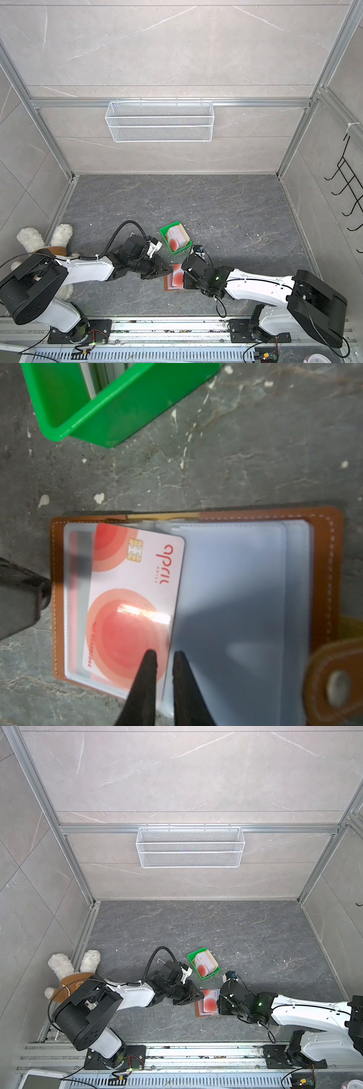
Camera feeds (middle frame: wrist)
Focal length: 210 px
how far left right up down to get on the open card holder at x=325, y=555
In mm, please.

Right 68 mm; up 45 mm.

What distance along the pointing axis separates the jaws from the credit card at x=138, y=581 (mm)?

31 mm.

How far do the fingertips need to slide left or right to match up with the credit card at x=138, y=581 (mm)?

Left 13 mm.

how far forward must the claw go to be level with the open card holder at x=325, y=555
In mm, please.

12 mm.

